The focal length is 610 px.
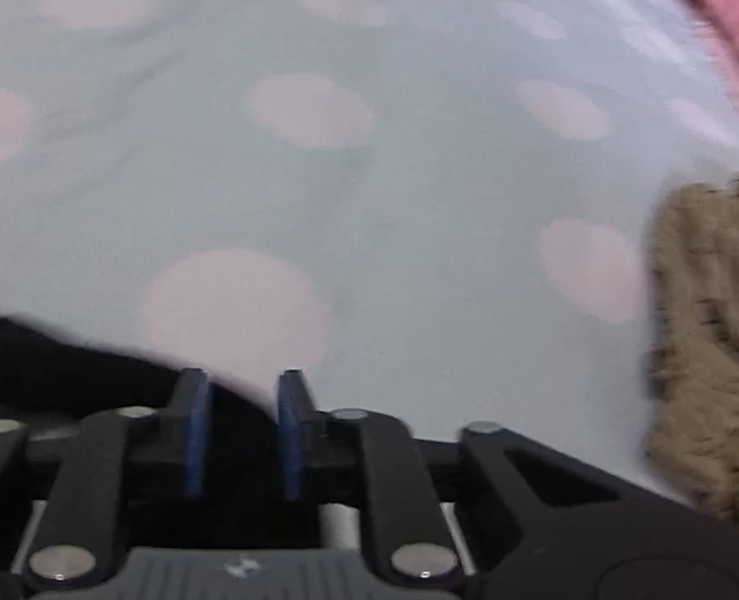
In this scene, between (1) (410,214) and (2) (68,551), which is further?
(1) (410,214)

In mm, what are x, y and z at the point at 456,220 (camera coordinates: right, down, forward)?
(44, -38, 301)

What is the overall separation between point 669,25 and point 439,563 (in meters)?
0.775

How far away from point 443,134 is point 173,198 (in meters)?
0.164

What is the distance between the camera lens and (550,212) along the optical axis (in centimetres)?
32.8

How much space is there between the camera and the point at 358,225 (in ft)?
0.921

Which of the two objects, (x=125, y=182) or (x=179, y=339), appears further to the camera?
(x=125, y=182)

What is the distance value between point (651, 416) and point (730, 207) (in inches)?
6.74

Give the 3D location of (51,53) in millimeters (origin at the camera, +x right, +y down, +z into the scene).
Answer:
(-181, -143, 302)

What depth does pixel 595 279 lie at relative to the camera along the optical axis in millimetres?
305

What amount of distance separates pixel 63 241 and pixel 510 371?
0.193 meters

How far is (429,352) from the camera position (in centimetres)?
24.8

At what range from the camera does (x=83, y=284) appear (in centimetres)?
22.0

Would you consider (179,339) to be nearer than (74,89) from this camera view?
Yes

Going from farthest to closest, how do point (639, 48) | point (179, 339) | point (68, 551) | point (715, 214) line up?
point (639, 48) → point (715, 214) → point (179, 339) → point (68, 551)

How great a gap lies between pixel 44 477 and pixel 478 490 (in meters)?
0.061

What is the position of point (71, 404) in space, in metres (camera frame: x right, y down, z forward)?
(-0.084, 0.032, 0.161)

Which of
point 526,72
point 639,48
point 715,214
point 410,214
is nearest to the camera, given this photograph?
point 410,214

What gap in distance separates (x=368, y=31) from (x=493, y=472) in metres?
0.385

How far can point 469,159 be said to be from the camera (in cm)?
33.7

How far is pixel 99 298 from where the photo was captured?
0.718 feet

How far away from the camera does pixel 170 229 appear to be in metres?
0.249

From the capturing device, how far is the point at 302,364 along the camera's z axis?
9.02 inches
